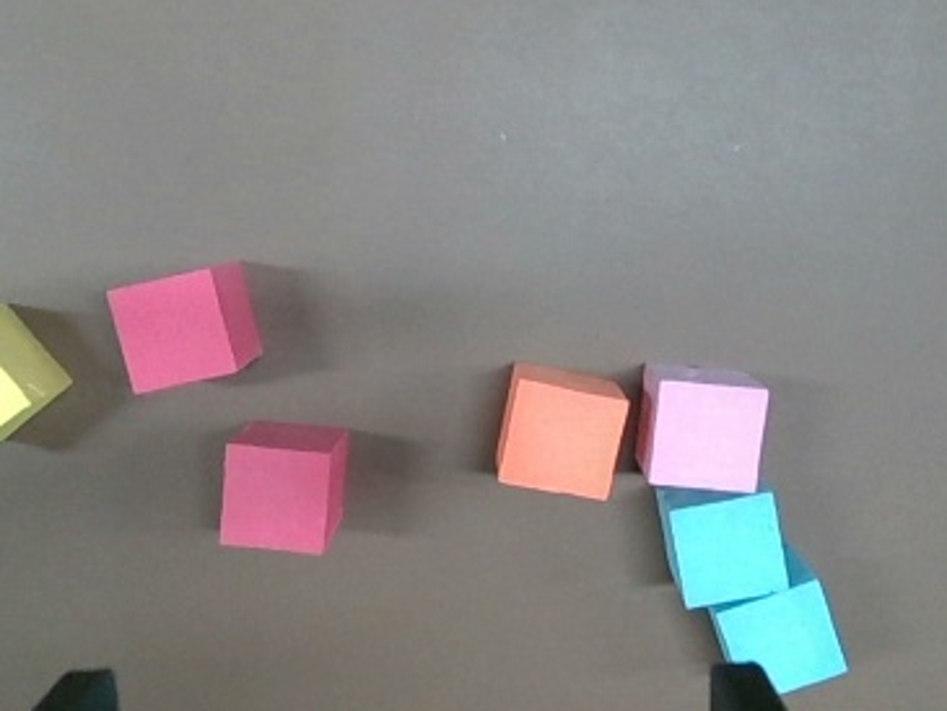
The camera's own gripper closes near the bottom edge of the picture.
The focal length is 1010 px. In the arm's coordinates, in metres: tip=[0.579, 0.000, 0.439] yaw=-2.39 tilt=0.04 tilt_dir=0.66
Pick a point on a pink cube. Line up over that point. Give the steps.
Pink cube: at (185, 328)
Spot straight below the gripper: (490, 329)
Offset right in the image ≈ -0.164 m
Offset up in the image ≈ 0.010 m
Image right, in the arm's axes = (cos(yaw), sin(yaw)) = (cos(-2.39), sin(-2.39)) = (-0.731, -0.683)
Image up, in the arm's axes = (-sin(yaw), cos(yaw)) = (0.683, -0.731)
Move = offset right × image right + offset up × image up = -0.164 × (-0.731, -0.683) + 0.010 × (0.683, -0.731) = (0.127, 0.105) m
Goal = tip + move = (0.579, 0.000) + (0.127, 0.105) = (0.706, 0.105) m
Length of the move = √(0.127² + 0.105²) = 0.165 m
Lined up already (within 0.02 m)? 0.165 ≥ 0.02, so no
